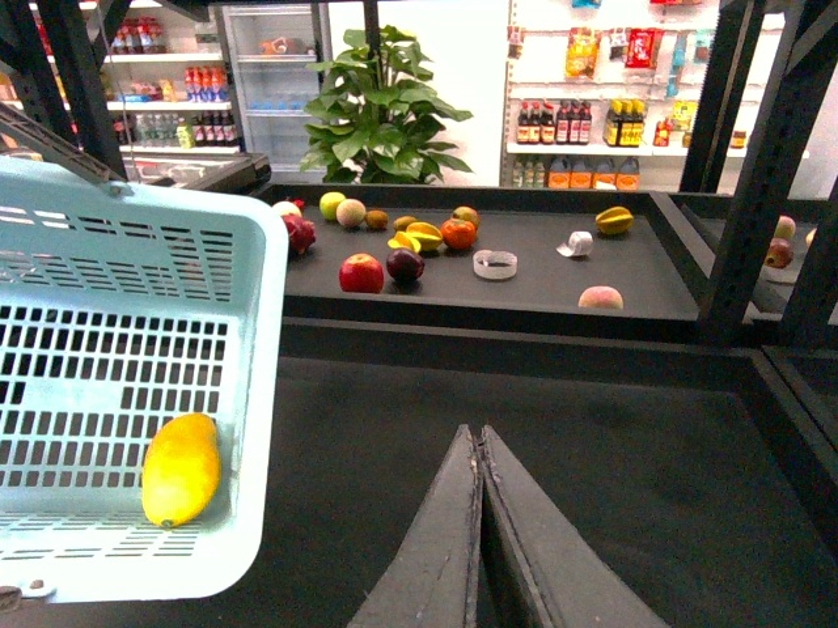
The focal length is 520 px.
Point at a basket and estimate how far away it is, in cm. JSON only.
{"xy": [132, 329], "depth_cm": 53.1}
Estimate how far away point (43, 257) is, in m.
0.456
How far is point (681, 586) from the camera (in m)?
0.537
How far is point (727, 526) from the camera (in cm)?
59.3
